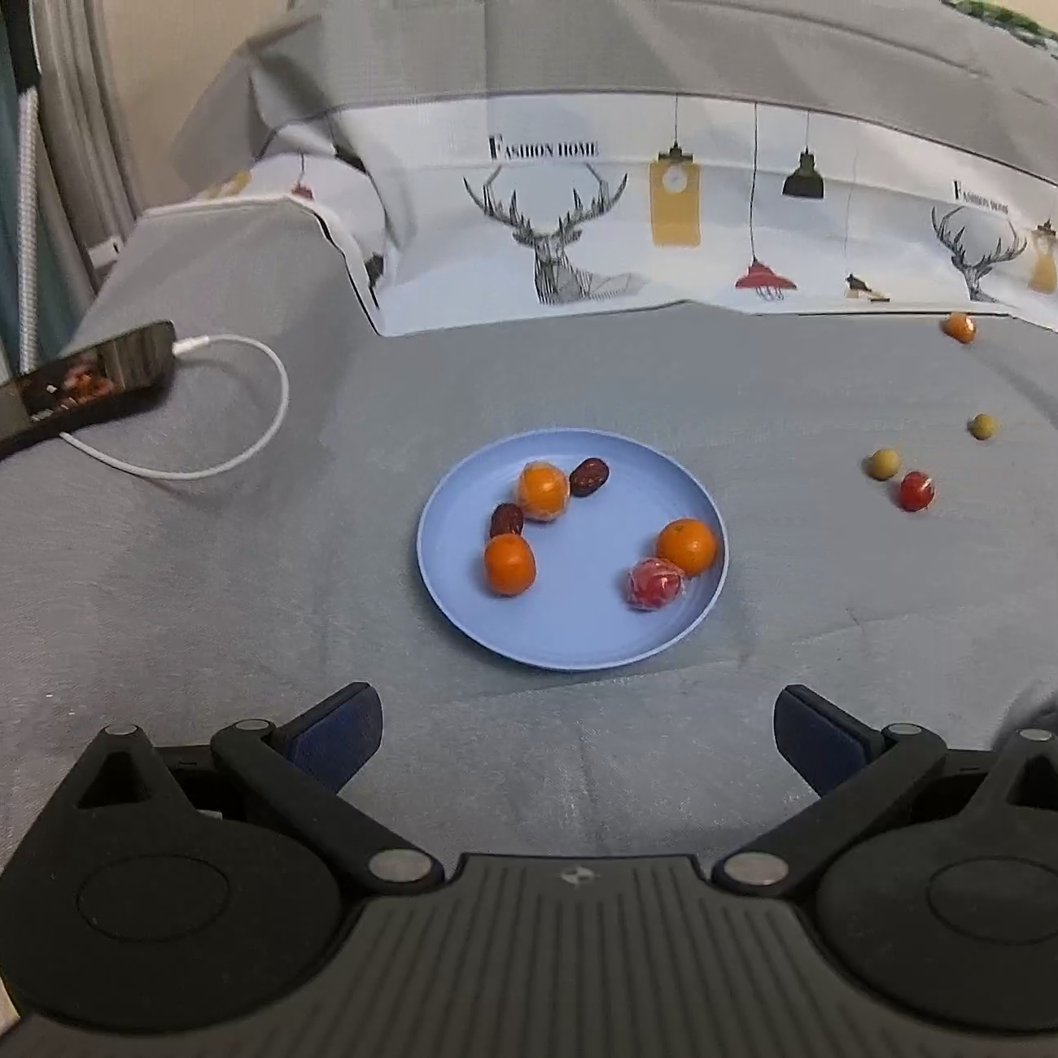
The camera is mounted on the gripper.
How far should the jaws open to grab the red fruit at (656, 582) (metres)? 0.033 metres
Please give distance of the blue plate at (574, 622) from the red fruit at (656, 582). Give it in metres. 0.055 metres
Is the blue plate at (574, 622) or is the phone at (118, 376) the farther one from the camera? The blue plate
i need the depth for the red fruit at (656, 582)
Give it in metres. 0.359 metres
